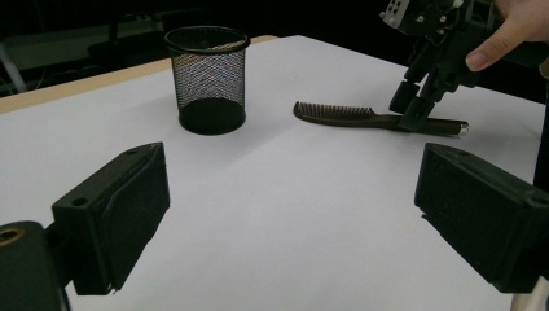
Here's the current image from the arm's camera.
Q: Please tell me the depth of the surface at (508, 218) as seen from the camera.
A: approximately 6.7 centimeters
Q: Find the depth of the surface at (198, 110).
A: approximately 30.9 centimeters
Q: Kindly provide the distance between the surface at (486, 44) and the surface at (235, 293).
A: approximately 29.5 centimeters
Q: Roughly how much farther back than the surface at (235, 293) is the surface at (486, 44)?
A: approximately 6.3 centimeters
